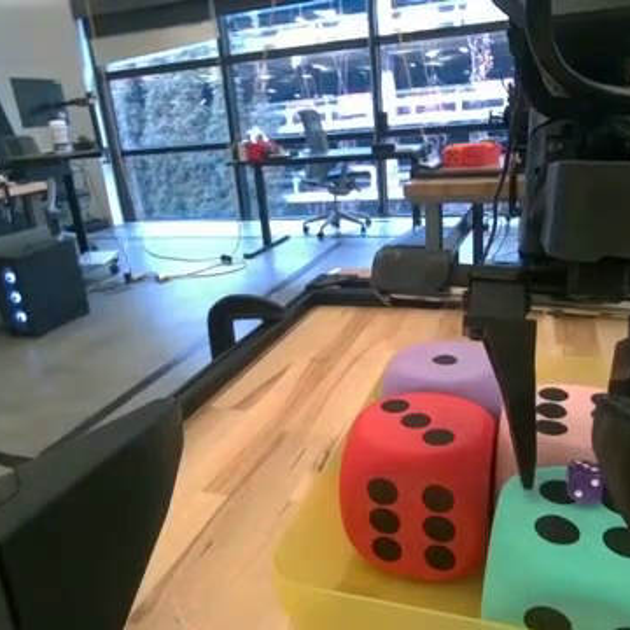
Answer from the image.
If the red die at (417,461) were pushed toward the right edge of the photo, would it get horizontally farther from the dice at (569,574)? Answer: no
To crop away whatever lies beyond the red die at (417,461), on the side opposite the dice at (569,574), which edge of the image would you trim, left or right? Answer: left
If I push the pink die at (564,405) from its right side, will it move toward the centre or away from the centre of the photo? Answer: toward the centre
